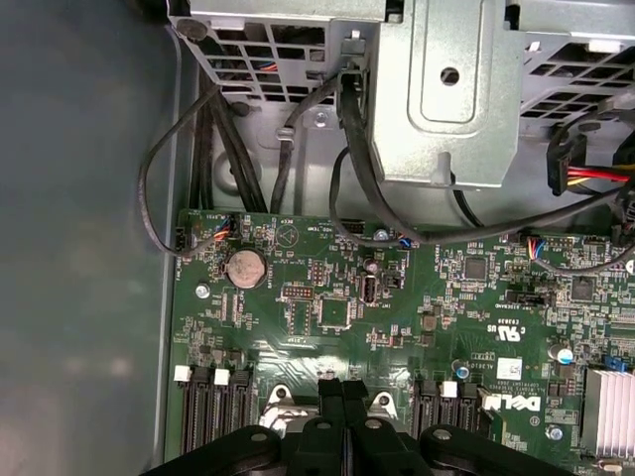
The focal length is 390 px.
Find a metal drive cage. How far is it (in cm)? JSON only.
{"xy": [445, 89], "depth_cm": 12.9}
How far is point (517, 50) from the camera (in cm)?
12.8
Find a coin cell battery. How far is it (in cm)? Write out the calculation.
Pixel: (246, 269)
Opposite edges: (225, 269), (266, 269)
Size in the image = 266 - 225 = 41 px
True size ≈ 2.2 cm
Depth = focal length × true size / size in the image = 390 × 2.2 / 41 = 20.9 cm
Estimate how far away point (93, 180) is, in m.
0.140
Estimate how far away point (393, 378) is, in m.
0.212
